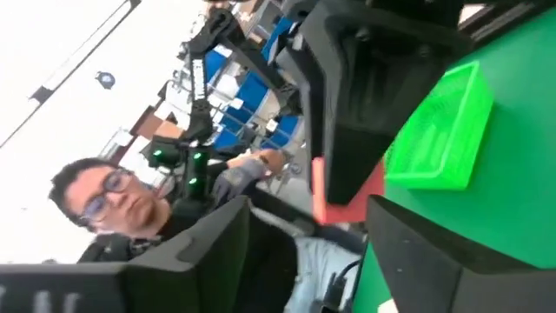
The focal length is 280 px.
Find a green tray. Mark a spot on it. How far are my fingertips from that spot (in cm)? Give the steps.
Where the fingertips would meet: pixel (306, 206), depth ≈ 10.9 cm
Green tray: pixel (431, 155), depth ≈ 38.1 cm
Ahead = object depth - fingertip depth = 38.1 - 10.9 = 27.2 cm
Right of the fingertips ≈ 19.7 cm
Down from the fingertips ≈ -2.3 cm
Straight-line distance = sqrt(ahead^2 + right^2 + down^2) = sqrt(27.2^2 + 19.7^2 + (-2.3)^2) = 33.7 cm
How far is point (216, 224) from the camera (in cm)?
7.8
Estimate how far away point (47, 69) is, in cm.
235.4
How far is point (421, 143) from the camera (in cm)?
39.5
